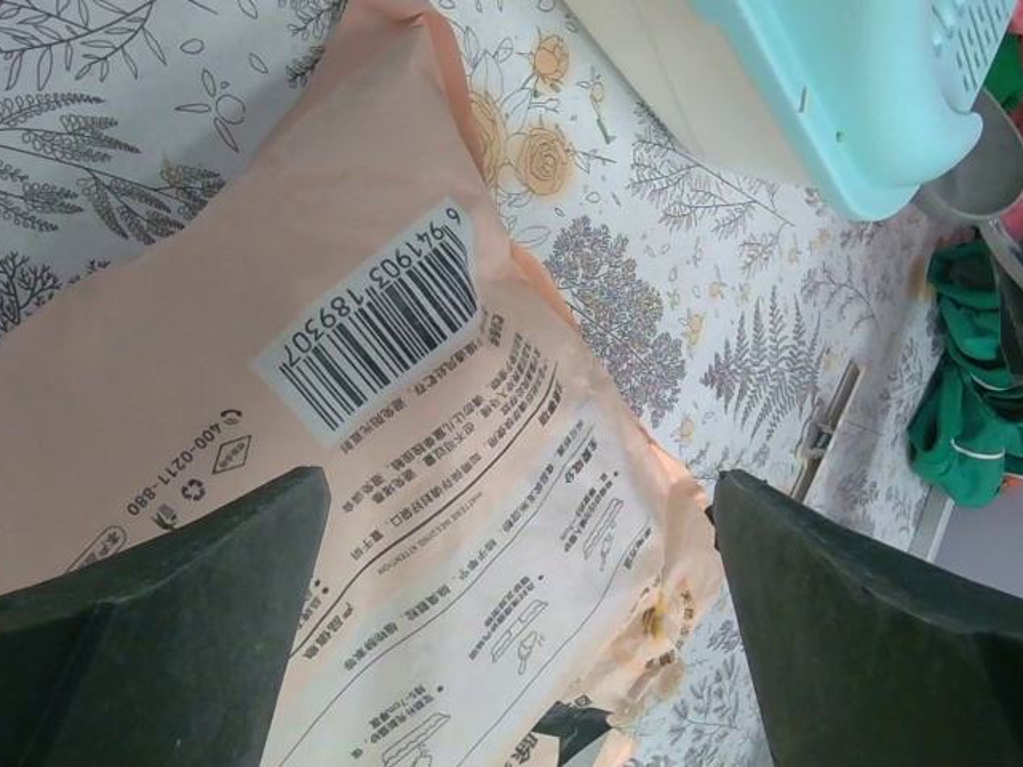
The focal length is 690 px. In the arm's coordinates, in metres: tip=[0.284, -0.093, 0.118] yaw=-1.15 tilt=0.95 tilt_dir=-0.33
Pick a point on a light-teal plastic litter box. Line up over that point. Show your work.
Light-teal plastic litter box: at (812, 91)
Spot straight below the gripper: (396, 429)
Offset right in the picture ≈ 0.146 m
Offset up in the picture ≈ 0.097 m
Picture right, in the arm's axes = (cos(yaw), sin(yaw)) = (cos(-1.15), sin(-1.15)) = (0.408, -0.913)
Picture up, in the arm's axes = (-sin(yaw), cos(yaw)) = (0.913, 0.408)
Move = offset right × picture right + offset up × picture up = 0.146 × (0.408, -0.913) + 0.097 × (0.913, 0.408) = (0.148, -0.094) m
New position = tip + move = (0.284, -0.093) + (0.148, -0.094) = (0.432, -0.187) m
Length of the move = √(0.148² + (-0.094)²) = 0.175 m
Lined up before moving (within 0.02 m)? 0.175 ≥ 0.02, so no
